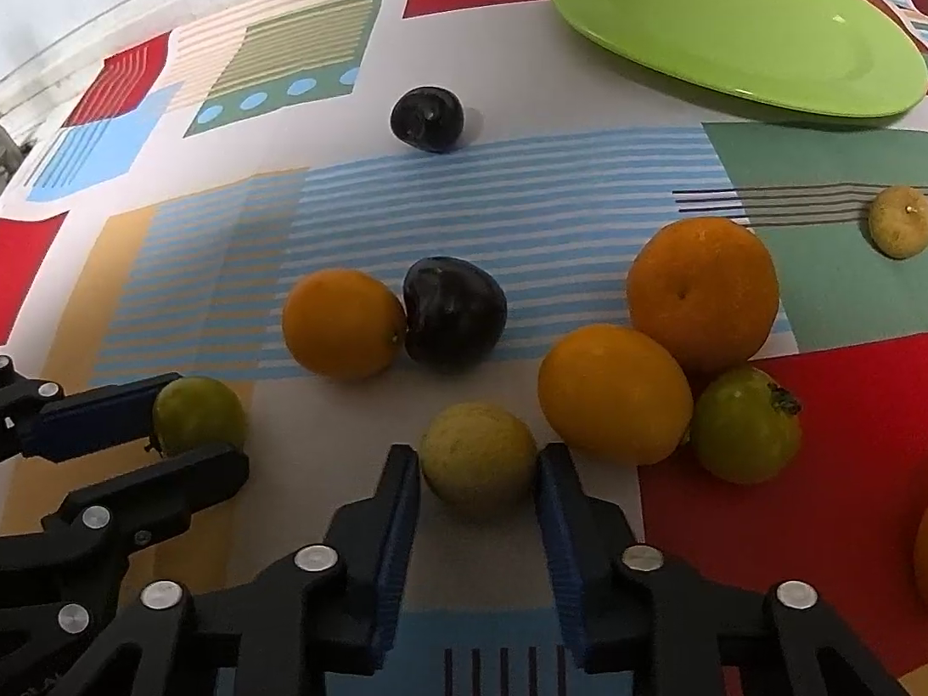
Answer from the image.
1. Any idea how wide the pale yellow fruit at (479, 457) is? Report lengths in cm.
Roughly 2.7 centimetres.
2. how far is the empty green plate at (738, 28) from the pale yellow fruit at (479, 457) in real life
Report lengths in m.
Roughly 0.266 metres.
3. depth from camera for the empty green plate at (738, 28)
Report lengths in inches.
Roughly 9.0 inches.
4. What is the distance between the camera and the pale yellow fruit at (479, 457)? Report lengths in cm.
Roughly 10.9 centimetres.
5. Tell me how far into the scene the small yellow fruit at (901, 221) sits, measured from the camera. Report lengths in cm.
Roughly 13.0 centimetres.
